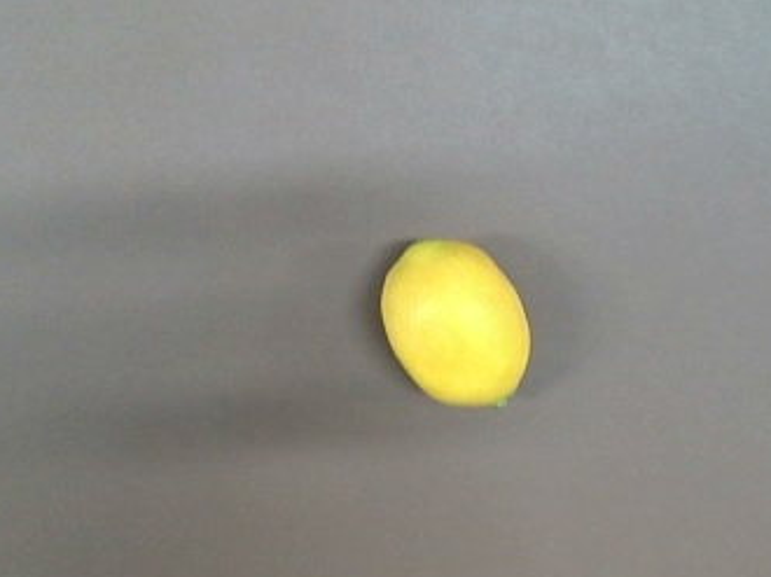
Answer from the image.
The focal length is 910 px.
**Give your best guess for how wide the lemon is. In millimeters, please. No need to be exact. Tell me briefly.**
Roughly 66 mm.

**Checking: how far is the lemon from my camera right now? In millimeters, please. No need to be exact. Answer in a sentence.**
That's 409 mm.

